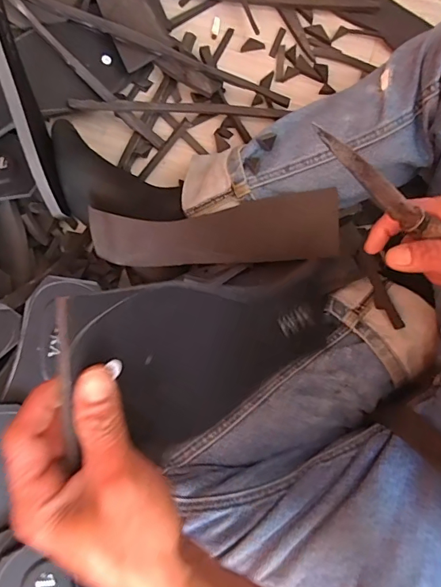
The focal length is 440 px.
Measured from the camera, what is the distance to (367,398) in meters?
0.440

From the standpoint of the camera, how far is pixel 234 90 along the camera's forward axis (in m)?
0.527

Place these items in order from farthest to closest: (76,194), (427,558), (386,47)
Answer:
1. (386,47)
2. (76,194)
3. (427,558)

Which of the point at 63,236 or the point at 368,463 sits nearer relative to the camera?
the point at 368,463

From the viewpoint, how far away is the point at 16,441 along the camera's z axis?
22.1cm

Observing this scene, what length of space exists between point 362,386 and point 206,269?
194mm

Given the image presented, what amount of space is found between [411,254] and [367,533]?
0.228 m

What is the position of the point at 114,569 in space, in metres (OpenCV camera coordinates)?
(-0.049, 0.127, 0.217)

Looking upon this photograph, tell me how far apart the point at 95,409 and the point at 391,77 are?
0.394m

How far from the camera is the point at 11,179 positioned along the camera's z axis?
468 mm

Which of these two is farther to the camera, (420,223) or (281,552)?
(281,552)

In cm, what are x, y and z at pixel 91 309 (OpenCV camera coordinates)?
(-6.9, 0.7, 23.6)

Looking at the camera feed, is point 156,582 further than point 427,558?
No

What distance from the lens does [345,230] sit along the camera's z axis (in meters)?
0.486

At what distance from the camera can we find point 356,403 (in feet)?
1.429

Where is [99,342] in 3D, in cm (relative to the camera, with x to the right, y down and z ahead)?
(-6.6, 2.6, 24.4)

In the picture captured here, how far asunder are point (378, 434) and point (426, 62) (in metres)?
0.341

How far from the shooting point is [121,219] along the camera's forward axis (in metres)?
0.454

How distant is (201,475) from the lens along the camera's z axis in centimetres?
38.6

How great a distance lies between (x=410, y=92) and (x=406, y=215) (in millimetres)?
161

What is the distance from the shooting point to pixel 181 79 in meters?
0.514

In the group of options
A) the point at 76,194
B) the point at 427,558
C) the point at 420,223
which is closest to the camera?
the point at 420,223

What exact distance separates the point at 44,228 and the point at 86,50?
22.6cm
